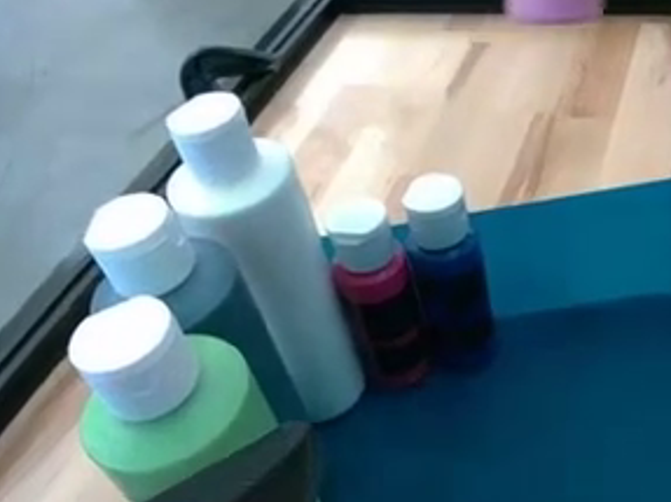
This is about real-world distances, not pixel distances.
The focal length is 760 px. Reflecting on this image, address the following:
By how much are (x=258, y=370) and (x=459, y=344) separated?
12.6 centimetres

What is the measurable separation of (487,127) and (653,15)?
7.56 inches

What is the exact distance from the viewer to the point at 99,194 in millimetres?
2315

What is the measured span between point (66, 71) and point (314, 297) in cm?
286.6

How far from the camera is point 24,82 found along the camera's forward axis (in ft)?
9.726

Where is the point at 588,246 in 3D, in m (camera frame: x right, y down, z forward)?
(0.126, -0.003, 0.366)

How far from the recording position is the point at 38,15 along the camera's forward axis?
11.139ft

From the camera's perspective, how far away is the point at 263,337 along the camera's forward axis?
0.280 metres

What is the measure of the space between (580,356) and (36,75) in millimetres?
2959

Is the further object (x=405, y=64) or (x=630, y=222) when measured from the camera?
(x=405, y=64)

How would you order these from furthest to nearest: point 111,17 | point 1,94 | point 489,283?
point 111,17 → point 1,94 → point 489,283

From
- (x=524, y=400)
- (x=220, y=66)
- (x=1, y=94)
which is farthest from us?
(x=1, y=94)

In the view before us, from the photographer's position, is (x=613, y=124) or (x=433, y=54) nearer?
(x=613, y=124)

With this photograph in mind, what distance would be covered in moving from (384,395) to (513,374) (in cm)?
6.5

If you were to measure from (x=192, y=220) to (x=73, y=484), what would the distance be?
0.578 feet

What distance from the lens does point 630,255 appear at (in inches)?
14.43

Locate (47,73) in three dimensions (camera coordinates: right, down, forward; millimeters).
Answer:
(-1011, -628, 2989)

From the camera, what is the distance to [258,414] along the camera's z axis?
0.227m

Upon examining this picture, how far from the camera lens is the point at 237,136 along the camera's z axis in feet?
0.937

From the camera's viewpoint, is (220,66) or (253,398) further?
(220,66)

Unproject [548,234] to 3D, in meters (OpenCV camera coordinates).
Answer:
(0.105, -0.008, 0.364)

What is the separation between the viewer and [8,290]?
2.082 metres

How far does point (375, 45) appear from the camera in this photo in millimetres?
660
